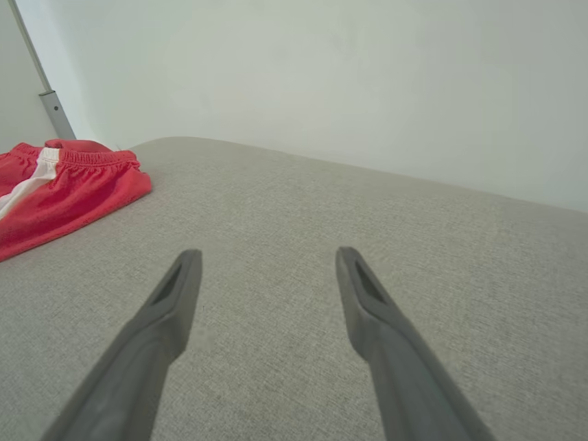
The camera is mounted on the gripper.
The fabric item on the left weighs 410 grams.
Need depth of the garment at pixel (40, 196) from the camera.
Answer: Looks like 327 mm.
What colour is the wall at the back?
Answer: The wall is a pale, off-white colour.
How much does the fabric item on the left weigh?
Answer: 410 grams.
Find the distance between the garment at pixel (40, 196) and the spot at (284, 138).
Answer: ~435 mm
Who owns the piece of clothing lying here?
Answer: The photo can't tell me that.
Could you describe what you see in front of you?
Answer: A mostly empty grey-beige surface stretches out in front of a plain pale wall. A red garment with a white stripe lies at the left edge, and two dark gripper fingers reach in from the bottom.
